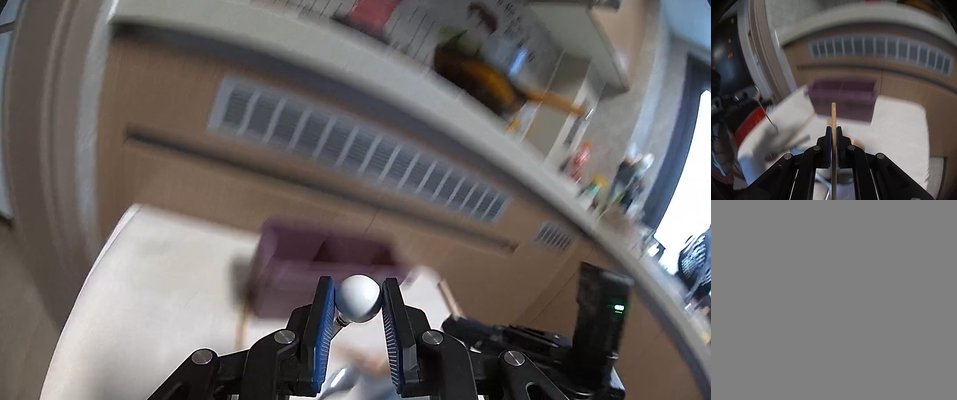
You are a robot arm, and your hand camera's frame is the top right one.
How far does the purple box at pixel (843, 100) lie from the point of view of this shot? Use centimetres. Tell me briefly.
Along the camera's viewing axis, the purple box at pixel (843, 100) is 22 centimetres out.
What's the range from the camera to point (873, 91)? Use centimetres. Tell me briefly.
The distance from the camera to point (873, 91) is 20 centimetres.
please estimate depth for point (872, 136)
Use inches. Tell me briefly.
Point (872, 136) has a depth from the camera of 9 inches.
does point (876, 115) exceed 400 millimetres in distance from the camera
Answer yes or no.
No
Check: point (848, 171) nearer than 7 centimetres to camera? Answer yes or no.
No
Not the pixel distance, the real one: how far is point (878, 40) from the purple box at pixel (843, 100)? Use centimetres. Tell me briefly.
The distance from point (878, 40) to the purple box at pixel (843, 100) is 22 centimetres.
